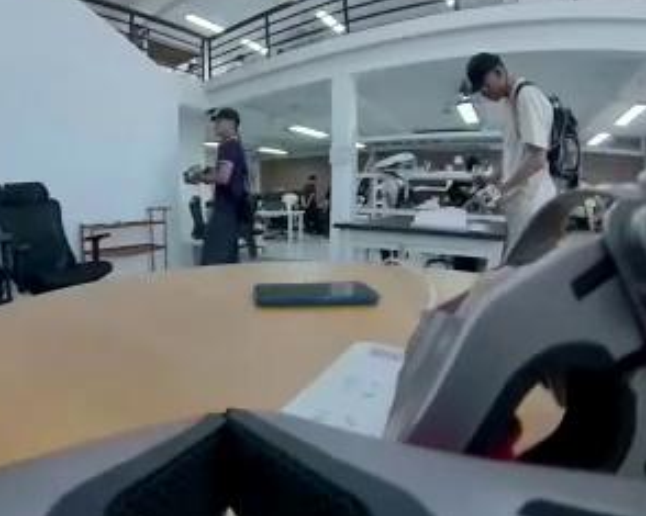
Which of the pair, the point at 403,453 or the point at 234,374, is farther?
the point at 234,374

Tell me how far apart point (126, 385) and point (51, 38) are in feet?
10.33

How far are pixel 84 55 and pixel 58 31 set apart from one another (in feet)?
1.05

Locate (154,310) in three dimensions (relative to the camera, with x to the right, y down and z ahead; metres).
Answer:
(-0.213, 0.071, 0.387)

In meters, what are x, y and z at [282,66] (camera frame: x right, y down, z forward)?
(-0.470, -2.758, 4.383)

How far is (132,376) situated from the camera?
0.23m

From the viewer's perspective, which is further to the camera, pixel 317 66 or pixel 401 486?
pixel 317 66

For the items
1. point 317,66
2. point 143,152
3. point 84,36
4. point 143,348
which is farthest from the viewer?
point 317,66

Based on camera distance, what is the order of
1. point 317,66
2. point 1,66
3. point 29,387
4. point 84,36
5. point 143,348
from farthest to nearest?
1. point 317,66
2. point 84,36
3. point 1,66
4. point 143,348
5. point 29,387

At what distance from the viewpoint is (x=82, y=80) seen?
212.2 cm

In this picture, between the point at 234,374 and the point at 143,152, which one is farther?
the point at 143,152

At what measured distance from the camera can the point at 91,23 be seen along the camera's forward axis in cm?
210.3

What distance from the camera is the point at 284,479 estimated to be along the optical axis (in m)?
0.08

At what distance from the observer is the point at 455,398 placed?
0.312ft

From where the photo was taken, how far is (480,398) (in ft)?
0.31

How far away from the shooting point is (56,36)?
1.81 meters

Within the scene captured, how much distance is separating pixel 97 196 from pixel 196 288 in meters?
2.65

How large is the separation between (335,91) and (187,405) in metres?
4.69

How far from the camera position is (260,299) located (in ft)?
1.43

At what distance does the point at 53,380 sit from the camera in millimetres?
200

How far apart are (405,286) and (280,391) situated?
378 millimetres

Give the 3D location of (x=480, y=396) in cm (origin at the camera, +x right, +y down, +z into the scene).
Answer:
(4.7, 3.9, 9.4)

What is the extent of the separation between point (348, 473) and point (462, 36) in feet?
14.91
